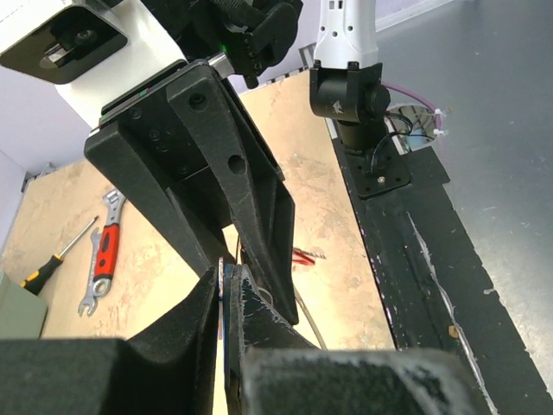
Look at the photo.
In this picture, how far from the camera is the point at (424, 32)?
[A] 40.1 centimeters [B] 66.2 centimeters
[B] 66.2 centimeters
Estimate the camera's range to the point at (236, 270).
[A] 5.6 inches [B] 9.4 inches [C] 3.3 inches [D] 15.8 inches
[A] 5.6 inches
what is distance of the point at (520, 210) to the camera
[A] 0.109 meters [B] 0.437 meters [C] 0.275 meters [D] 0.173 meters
[B] 0.437 meters
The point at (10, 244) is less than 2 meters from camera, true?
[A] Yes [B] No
[A] Yes
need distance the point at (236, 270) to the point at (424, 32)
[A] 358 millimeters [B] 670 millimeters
[B] 670 millimeters
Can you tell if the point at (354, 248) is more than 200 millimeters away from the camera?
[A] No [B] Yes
[B] Yes
